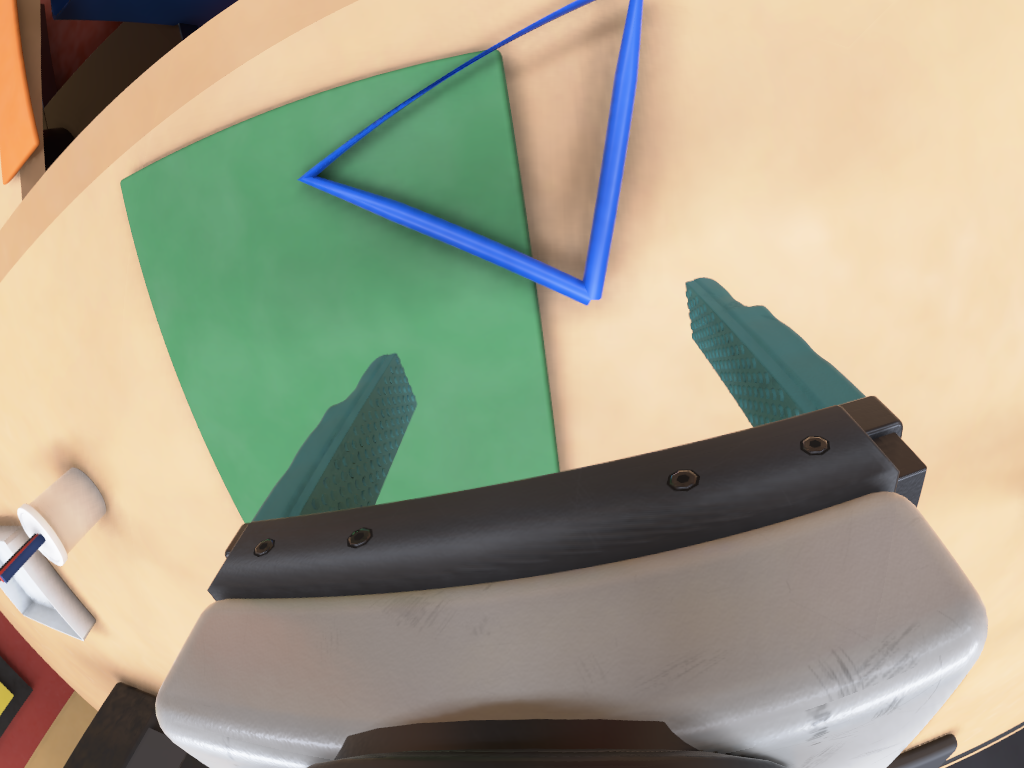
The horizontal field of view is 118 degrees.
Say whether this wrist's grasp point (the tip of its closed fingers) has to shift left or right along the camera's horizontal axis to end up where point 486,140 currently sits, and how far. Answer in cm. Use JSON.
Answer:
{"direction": "left", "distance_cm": 2.4}

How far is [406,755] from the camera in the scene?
3.3 centimetres

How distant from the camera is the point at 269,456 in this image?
12.01 inches

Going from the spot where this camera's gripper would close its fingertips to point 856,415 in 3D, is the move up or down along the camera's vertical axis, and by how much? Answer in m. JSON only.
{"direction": "down", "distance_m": 0.020}

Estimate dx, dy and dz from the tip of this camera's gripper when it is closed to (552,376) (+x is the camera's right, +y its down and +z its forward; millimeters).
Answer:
(9, 11, 80)

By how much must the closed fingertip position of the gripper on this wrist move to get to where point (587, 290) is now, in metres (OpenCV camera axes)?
(0.022, -0.028, 0.035)

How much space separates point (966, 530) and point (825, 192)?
31.6 cm

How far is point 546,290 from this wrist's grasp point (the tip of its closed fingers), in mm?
68

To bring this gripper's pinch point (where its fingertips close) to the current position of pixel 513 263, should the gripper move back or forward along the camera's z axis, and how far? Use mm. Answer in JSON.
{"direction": "forward", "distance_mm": 34}

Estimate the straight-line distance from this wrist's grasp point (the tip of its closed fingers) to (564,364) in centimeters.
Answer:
7.8

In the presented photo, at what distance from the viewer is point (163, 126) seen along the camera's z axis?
0.731 feet

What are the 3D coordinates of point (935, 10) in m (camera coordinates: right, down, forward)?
(0.223, -0.197, 0.139)

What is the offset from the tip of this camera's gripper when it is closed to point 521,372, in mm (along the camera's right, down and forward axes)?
(-7, 9, 68)

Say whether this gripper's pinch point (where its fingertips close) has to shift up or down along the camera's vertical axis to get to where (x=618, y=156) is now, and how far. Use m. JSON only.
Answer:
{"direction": "up", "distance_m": 0.081}

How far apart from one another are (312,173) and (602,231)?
0.14 m

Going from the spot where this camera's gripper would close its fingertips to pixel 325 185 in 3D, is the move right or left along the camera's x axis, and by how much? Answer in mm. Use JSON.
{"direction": "left", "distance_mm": 101}

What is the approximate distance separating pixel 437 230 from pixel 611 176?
81mm

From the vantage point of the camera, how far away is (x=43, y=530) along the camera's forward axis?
31.0 cm

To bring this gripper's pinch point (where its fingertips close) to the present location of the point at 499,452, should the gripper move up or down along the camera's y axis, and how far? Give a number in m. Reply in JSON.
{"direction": "down", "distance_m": 0.053}

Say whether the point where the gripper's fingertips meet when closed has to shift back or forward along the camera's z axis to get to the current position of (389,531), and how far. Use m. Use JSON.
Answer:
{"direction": "back", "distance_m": 0.110}
